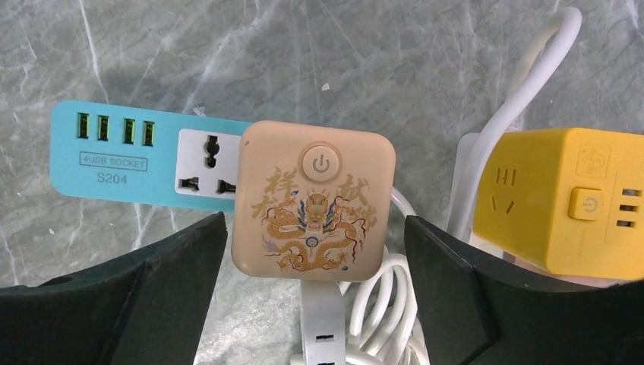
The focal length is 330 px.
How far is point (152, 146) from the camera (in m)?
0.166
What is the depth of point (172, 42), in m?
0.189
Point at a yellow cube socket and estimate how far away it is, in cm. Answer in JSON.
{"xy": [565, 201], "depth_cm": 12.7}
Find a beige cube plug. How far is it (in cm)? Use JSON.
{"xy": [315, 163], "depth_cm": 11.4}
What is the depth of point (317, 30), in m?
0.196
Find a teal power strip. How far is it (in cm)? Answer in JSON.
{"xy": [114, 152], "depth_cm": 16.5}
